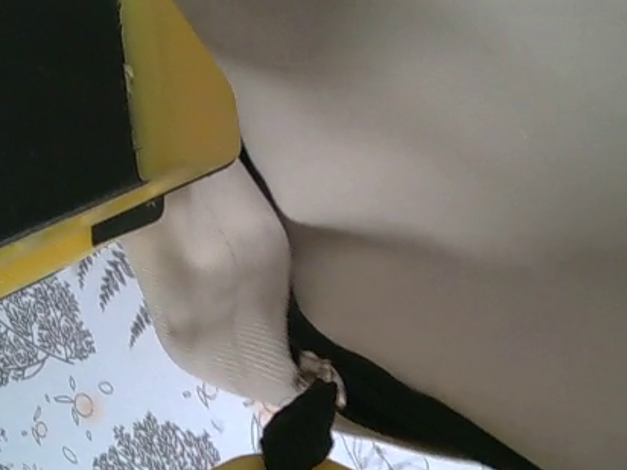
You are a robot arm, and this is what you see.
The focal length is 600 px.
(1) How far is the point at (574, 192) beyond the point at (117, 174) as seen from the camera in mm?
Solution: The gap is 67mm.
(2) Compute the depth of the point at (235, 376) in camera coordinates. (in mm)
Solution: Approximately 154mm.
(3) how far away is the point at (612, 81) from the camera in this shot
(in mm)
Solution: It's roughly 141mm from the lens.
(4) I'd like the distance from the camera to the point at (277, 143). (in mm)
Solution: 153mm.
(5) Depth estimate for the point at (314, 69), please. (in mm)
Solution: The point at (314, 69) sits about 153mm away.
(6) Please report the distance between the lens and the point at (440, 467). (in mm)
Solution: Roughly 174mm from the viewpoint.
(7) Could you tell me how far apart the point at (235, 376) and the point at (277, 143) really are in mm?
Solution: Somewhere around 62mm.
